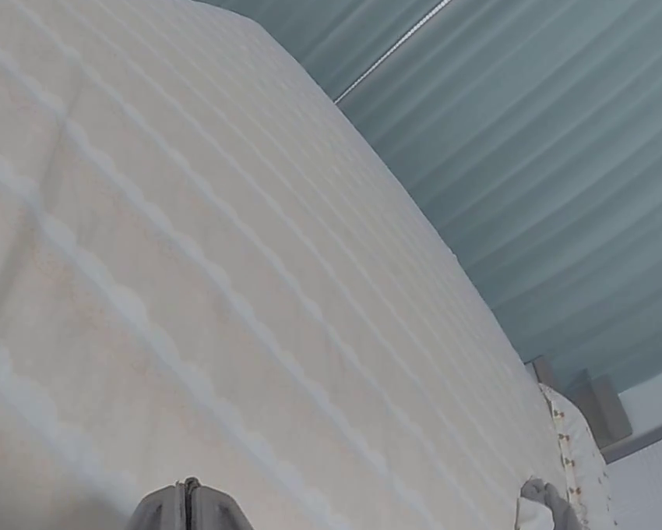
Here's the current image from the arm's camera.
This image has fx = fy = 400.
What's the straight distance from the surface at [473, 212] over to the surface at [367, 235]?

Taking depth into account, the surface at [473, 212] and the surface at [367, 235] are 888 millimeters apart.

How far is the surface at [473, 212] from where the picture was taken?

The estimated depth of the surface at [473, 212] from the camera is 1399 millimeters.

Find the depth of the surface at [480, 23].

The surface at [480, 23] is at a depth of 1187 millimeters.

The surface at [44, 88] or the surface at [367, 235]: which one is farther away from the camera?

From the camera's viewpoint, the farther of the surface at [44, 88] and the surface at [367, 235] is the surface at [367, 235].

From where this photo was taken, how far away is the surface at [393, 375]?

Looking through the camera, the surface at [393, 375] is about 436 millimeters away.

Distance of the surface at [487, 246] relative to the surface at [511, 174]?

Measured in 3D, the distance from the surface at [511, 174] to the surface at [487, 246] is 251 millimeters.

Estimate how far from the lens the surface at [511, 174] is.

Along the camera's viewing axis, the surface at [511, 174] is 1334 millimeters out.

